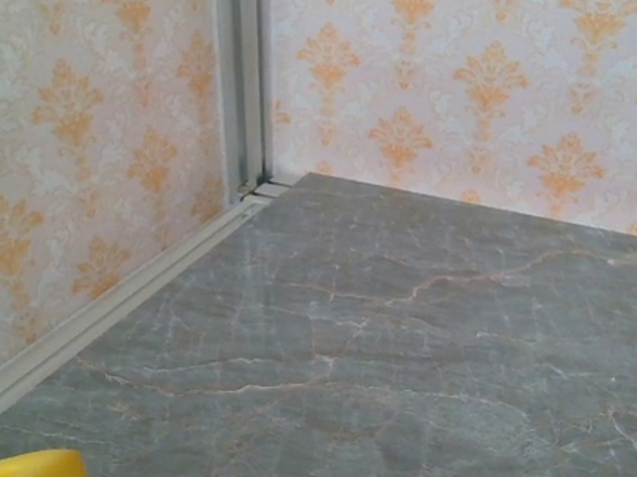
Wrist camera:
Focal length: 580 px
depth from camera for the point at (618, 440)
a: 97.1 cm b: 25.8 cm c: 50.0 cm
Answer: b
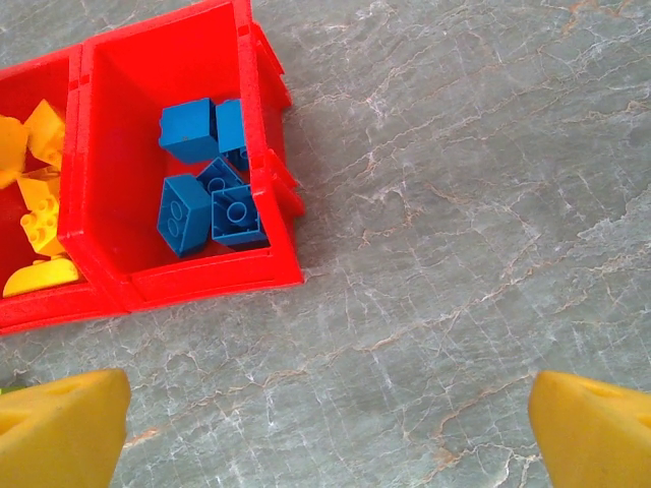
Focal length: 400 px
depth from camera for the point at (302, 300)
a: 26.5 cm b: 53.9 cm
Answer: a
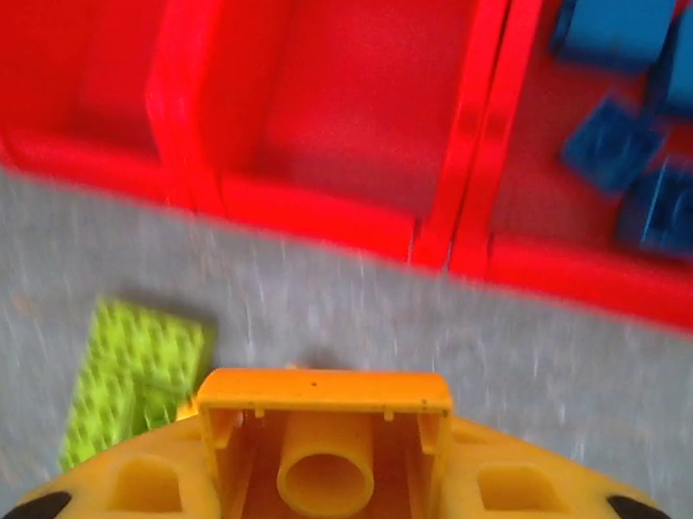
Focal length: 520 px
depth from camera for the point at (21, 41)
a: 25.5 cm b: 41.7 cm c: 15.6 cm
Answer: a
